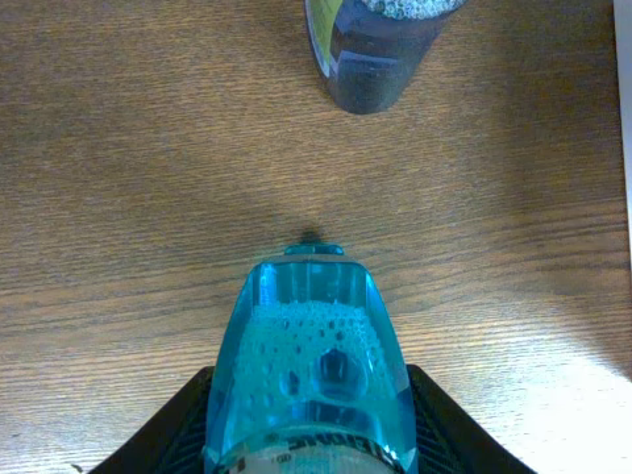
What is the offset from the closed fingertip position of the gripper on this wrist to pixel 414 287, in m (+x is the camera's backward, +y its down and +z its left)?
(-0.110, -0.010, -0.048)

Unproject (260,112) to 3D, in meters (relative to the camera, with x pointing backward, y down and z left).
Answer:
(-0.204, -0.059, 0.027)

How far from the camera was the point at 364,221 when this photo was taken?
8.05 inches

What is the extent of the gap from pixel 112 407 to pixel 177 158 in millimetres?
123

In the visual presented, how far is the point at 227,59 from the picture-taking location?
8.02 inches

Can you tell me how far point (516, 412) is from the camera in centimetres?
20.6

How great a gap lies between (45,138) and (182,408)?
0.185 meters

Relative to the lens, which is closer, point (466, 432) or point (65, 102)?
point (466, 432)

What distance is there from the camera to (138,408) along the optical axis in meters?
0.204

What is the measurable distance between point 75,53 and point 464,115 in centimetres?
18.8

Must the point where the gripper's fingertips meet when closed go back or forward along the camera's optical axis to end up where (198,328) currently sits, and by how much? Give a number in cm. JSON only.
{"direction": "forward", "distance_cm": 10.9}

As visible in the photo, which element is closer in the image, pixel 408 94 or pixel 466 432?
pixel 466 432

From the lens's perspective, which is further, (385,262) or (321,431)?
(385,262)

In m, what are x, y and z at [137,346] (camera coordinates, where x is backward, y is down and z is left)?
(-0.204, 0.053, 0.085)

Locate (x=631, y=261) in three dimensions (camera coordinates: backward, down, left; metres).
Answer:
(-0.206, 0.012, -0.153)

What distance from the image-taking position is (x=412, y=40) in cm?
12.5

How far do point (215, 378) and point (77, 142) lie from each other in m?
0.172

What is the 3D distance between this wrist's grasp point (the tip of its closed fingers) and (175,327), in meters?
0.127

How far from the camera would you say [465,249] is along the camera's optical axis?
20.5 cm

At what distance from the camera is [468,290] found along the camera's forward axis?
0.205 m

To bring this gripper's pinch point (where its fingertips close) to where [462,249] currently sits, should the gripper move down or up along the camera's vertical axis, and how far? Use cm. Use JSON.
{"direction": "up", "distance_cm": 2.8}

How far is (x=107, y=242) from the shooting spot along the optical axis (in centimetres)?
20.3

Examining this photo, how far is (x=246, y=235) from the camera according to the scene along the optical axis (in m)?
0.204

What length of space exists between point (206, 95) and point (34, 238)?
0.351 feet

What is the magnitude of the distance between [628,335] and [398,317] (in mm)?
113
